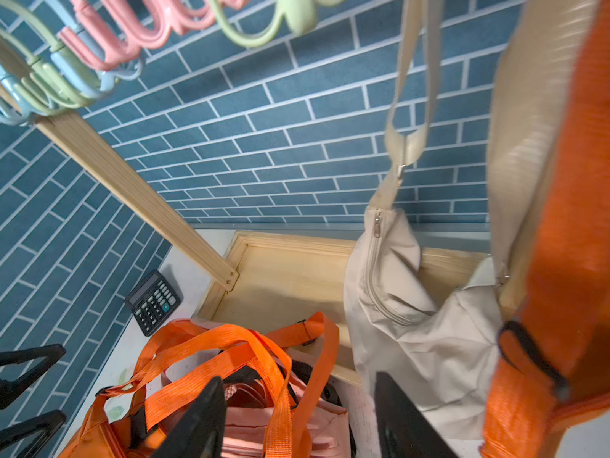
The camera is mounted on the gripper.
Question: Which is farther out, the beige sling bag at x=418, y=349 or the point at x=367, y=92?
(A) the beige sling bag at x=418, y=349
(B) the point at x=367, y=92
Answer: B

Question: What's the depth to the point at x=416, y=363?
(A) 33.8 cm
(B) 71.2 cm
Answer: A

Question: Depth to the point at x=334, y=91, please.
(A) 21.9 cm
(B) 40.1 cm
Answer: B

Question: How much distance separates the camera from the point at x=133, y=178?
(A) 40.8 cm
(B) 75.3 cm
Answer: A

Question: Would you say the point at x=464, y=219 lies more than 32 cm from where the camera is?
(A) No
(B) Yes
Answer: B

